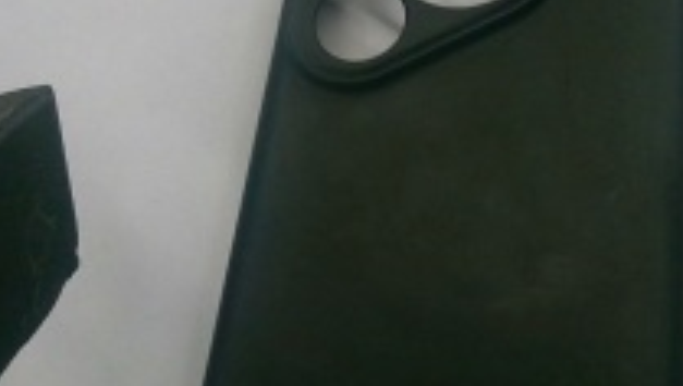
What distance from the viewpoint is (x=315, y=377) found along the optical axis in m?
0.119

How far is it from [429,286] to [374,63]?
0.041 meters

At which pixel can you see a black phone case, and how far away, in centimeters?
(475, 204), 12.0 centimeters

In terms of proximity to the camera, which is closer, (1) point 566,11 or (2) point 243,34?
(1) point 566,11

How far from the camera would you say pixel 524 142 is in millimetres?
121

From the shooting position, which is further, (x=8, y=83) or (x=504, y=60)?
(x=8, y=83)

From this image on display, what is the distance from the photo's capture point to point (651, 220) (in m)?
0.113

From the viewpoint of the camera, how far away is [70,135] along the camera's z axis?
154 millimetres

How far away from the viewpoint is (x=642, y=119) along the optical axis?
4.64 inches

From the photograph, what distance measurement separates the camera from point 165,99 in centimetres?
15.1

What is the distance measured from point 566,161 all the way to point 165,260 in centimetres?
7.8

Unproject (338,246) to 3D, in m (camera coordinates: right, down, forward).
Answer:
(0.000, 0.009, 0.124)

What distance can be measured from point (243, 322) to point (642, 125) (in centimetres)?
7.5

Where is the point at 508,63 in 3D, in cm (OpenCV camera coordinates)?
(3.0, -2.3, 12.6)

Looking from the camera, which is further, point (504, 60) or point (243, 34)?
point (243, 34)

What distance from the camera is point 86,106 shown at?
155mm

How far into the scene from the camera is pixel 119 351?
0.454ft
